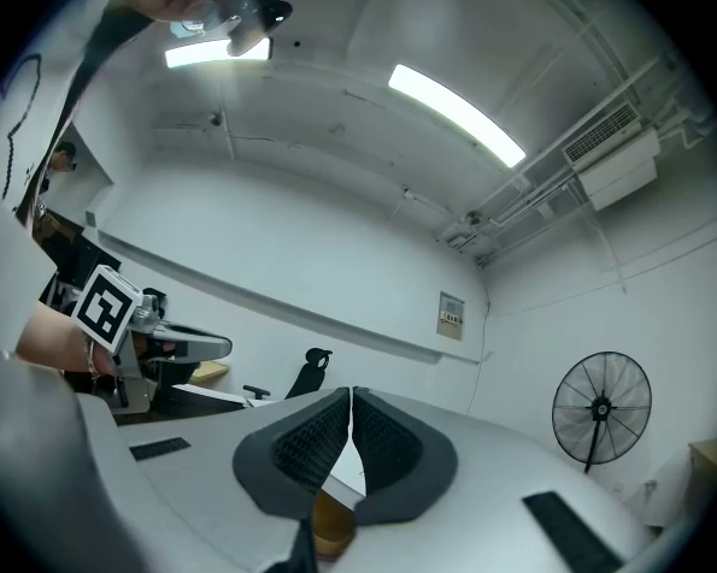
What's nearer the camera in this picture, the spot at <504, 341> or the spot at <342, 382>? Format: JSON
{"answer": "spot at <342, 382>"}
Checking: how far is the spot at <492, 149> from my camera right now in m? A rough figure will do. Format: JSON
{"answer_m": 1.1}
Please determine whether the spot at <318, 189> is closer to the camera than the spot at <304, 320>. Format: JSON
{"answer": false}
